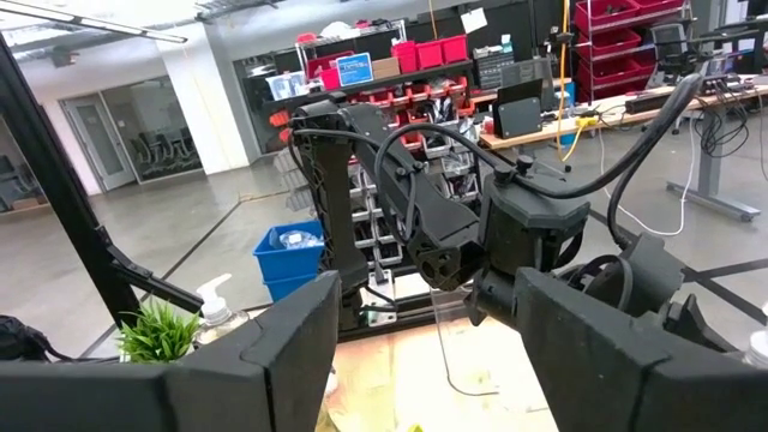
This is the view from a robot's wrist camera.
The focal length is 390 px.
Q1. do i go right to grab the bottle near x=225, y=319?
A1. no

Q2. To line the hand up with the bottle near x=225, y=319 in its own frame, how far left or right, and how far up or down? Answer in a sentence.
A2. Aligning the claw with the bottle near x=225, y=319 in the gripper's frame takes 19.3 centimeters to the left and 20.6 centimeters down.

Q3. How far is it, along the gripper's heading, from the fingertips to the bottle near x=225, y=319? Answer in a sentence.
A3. In the gripper's forward direction, the gap from the tips to the bottle near x=225, y=319 measures 27.1 centimeters.

